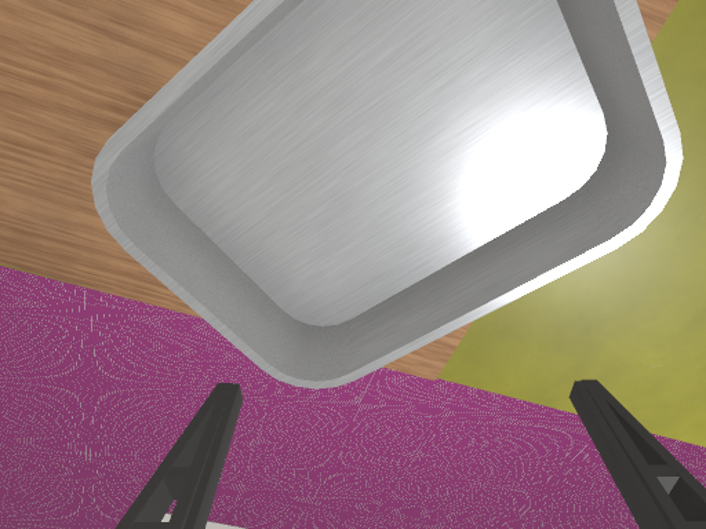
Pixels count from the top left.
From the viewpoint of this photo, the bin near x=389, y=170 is 0.267 meters away.
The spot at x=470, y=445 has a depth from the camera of 1.468 meters.
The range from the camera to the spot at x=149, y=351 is 1.267 meters.
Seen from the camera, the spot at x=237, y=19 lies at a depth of 0.176 meters.
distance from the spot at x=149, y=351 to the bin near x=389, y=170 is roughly 1.226 meters
